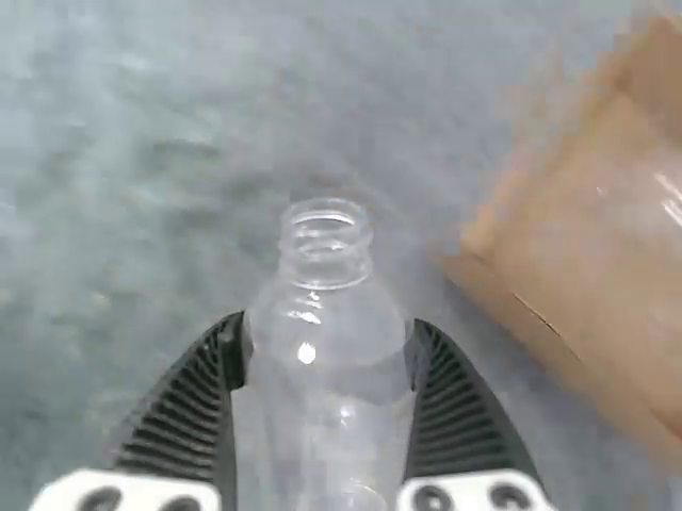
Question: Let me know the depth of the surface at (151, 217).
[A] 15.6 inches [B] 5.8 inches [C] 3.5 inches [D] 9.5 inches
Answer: [D]

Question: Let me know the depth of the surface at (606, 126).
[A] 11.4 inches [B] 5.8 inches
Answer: [A]

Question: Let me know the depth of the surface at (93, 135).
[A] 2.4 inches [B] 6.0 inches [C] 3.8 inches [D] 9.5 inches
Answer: [D]

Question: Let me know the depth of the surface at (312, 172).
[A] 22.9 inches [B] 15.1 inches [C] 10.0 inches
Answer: [C]

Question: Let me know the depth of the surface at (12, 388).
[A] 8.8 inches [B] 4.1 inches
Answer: [A]

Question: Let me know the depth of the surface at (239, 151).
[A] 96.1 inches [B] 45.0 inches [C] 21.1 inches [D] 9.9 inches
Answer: [D]

